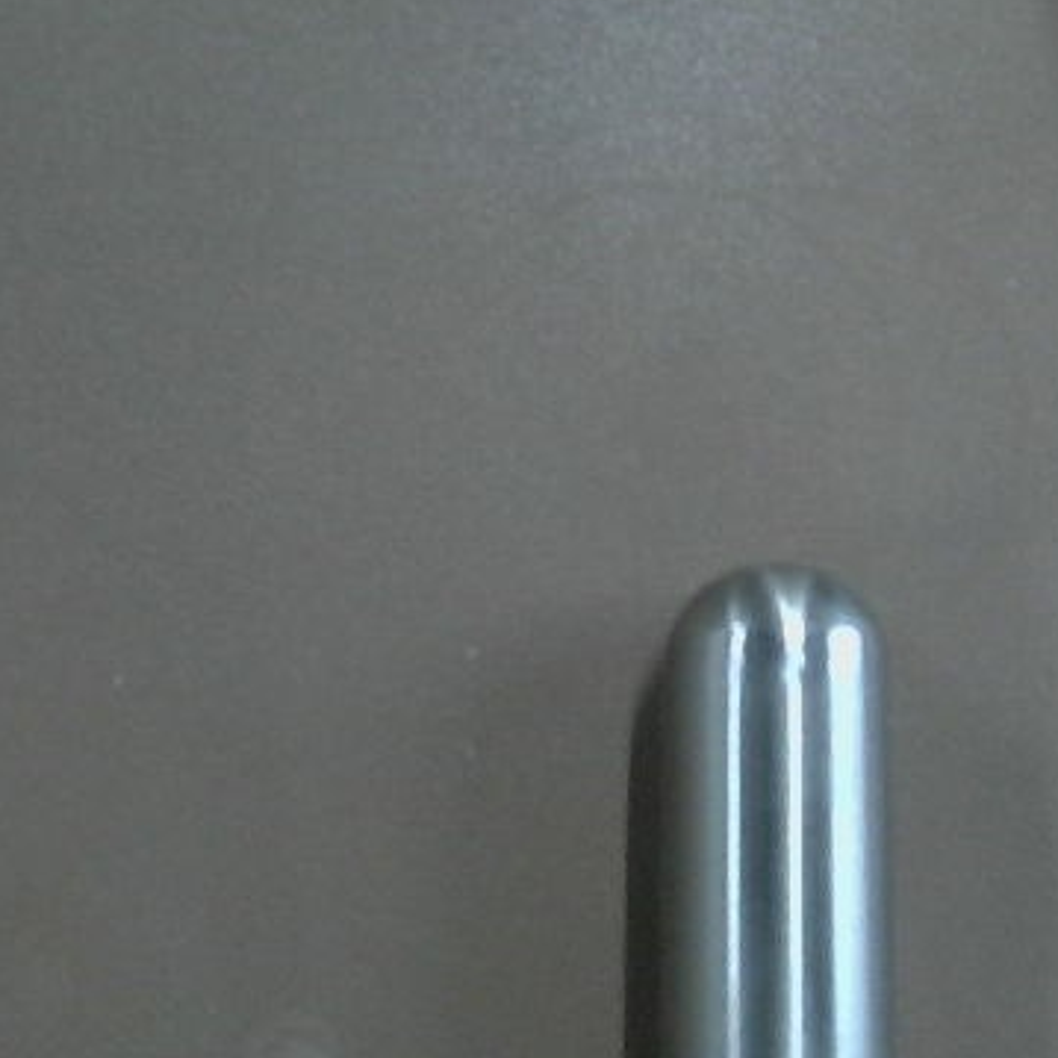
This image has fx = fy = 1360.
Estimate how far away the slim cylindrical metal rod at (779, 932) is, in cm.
14.4
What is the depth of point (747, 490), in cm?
16.3
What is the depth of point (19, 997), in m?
0.153
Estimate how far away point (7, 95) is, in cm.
15.9
